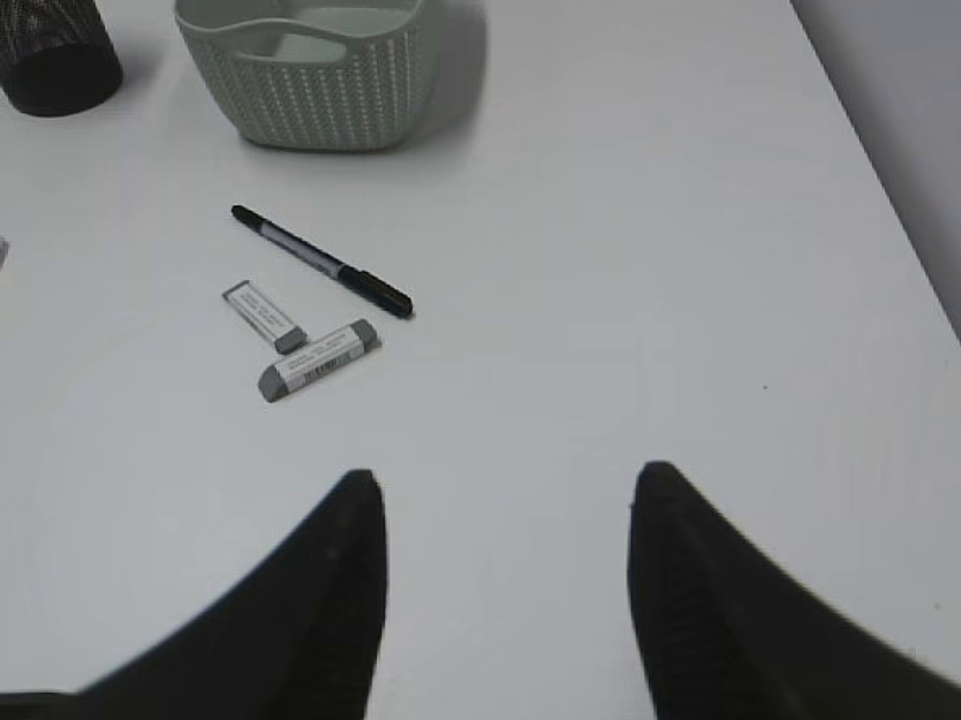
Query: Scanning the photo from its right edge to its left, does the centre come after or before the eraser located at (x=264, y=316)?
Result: before
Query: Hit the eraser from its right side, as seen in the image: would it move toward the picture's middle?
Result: no
